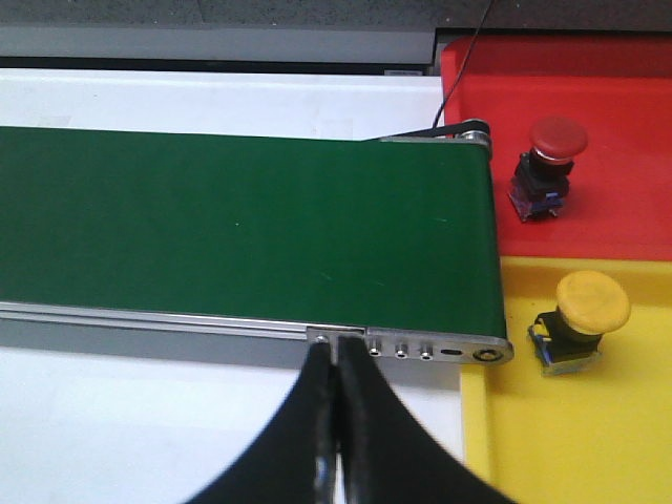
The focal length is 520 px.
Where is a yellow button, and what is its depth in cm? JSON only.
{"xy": [593, 303], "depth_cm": 28.0}
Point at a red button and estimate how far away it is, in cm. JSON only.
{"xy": [559, 137], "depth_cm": 35.5}
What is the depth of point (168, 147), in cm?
38.0
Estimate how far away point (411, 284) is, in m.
0.304
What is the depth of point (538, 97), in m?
0.495
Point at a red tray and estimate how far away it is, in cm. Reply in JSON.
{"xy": [610, 83], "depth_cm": 49.8}
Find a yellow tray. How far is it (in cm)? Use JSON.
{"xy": [584, 436], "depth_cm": 31.2}
